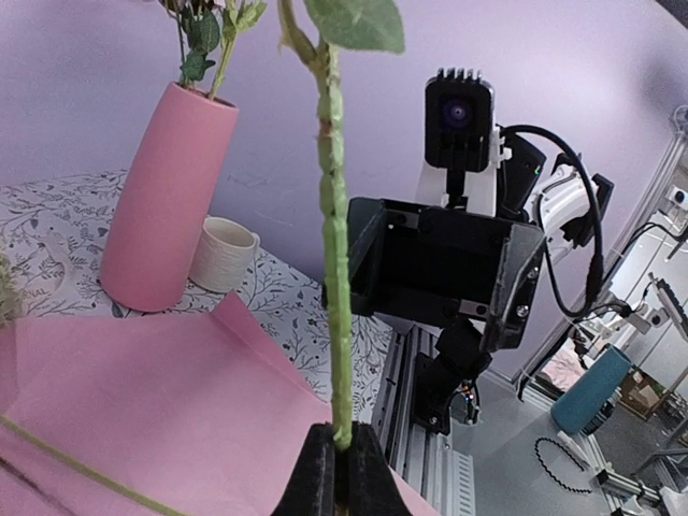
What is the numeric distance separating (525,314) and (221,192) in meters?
0.764

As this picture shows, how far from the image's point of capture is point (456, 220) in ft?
0.628

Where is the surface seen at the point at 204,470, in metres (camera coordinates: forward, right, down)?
(0.282, -0.125, 0.201)

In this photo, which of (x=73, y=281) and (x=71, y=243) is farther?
(x=71, y=243)

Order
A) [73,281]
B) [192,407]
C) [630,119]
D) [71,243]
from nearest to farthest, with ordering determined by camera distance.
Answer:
1. [192,407]
2. [73,281]
3. [71,243]
4. [630,119]

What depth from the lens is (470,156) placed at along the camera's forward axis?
190 mm

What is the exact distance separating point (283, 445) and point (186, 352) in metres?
0.159

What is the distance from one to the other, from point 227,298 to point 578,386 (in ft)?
2.418

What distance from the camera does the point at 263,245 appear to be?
0.821 metres

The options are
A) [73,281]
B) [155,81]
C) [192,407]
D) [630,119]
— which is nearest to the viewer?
[192,407]

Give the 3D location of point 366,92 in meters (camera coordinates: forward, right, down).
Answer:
(0.683, 0.052, -0.319)

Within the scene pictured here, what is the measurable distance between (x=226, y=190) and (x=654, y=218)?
958 millimetres

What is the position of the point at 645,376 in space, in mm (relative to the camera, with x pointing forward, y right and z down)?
(3225, 3737, 1516)

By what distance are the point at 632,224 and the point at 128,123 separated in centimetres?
109.6

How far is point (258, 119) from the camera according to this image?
755mm

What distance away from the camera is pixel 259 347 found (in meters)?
0.467

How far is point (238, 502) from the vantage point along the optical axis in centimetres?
26.9

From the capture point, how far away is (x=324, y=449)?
77mm

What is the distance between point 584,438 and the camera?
65.9 cm

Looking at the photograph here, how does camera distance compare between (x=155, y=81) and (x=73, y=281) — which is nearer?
(x=73, y=281)

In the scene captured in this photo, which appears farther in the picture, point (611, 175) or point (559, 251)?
point (611, 175)

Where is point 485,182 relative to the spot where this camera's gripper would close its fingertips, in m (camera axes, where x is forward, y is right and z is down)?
(0.151, 0.103, -0.102)

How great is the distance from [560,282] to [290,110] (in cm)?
67.8

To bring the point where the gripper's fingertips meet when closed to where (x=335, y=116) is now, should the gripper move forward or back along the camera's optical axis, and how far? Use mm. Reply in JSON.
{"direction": "back", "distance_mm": 23}

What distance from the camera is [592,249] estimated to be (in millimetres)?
642

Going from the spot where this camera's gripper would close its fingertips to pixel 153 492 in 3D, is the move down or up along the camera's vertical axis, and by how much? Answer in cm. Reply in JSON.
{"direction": "down", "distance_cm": 15.0}

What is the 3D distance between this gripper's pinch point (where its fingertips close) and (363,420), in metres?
0.399
